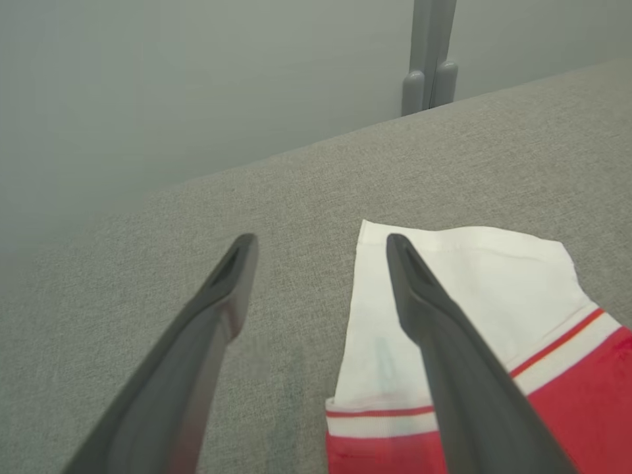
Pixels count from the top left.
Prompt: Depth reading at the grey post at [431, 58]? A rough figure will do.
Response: Approximately 56 centimeters.

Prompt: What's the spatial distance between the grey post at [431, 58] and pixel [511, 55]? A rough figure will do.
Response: Around 17 centimeters, point to point.

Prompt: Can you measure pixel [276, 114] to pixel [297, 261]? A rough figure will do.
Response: Around 41 centimeters, point to point.

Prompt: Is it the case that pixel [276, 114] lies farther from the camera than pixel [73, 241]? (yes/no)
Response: Yes.

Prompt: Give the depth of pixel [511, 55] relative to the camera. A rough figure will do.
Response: That's 59 centimeters.

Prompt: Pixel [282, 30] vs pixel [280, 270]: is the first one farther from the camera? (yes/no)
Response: Yes.

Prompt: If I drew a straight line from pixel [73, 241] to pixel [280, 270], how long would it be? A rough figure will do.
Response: About 21 centimeters.

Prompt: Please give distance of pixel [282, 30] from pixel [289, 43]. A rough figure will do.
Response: roughly 2 centimeters

